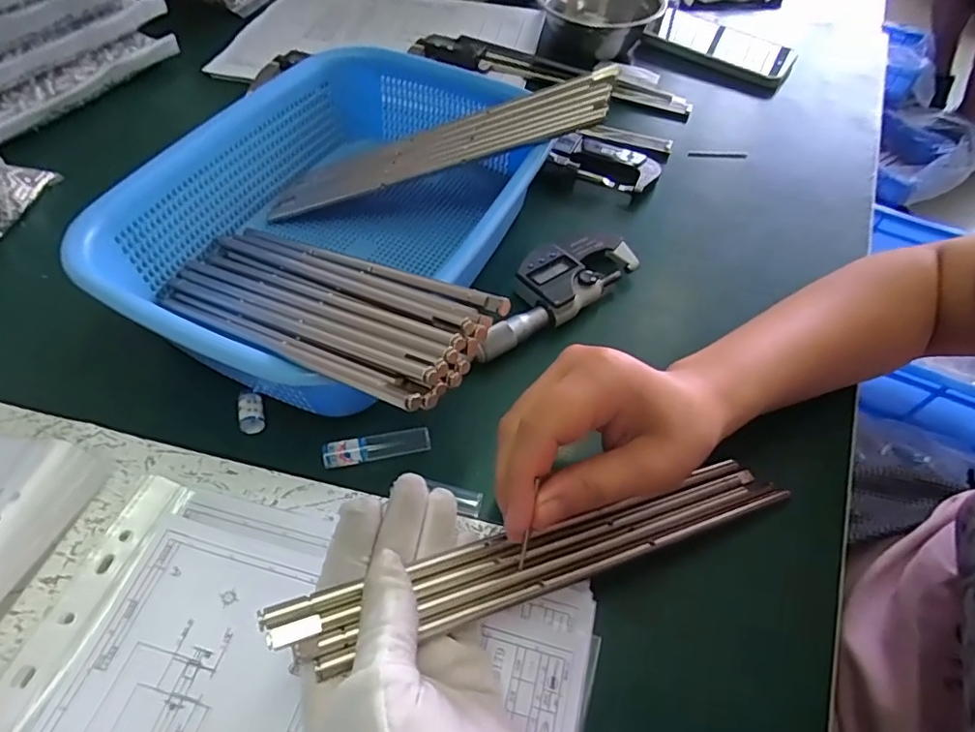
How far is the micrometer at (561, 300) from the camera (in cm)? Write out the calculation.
Edges: (476, 360), (629, 247)
Physical size ≈ 12.6 cm
Size in pixels = √((629 − 476)² + (360 − 247)²) = 190 px
Focal length ≈ 570 px
Depth = focal length × physical size / size in pixels = 570 × 12.6 / 190 = 37.8 cm
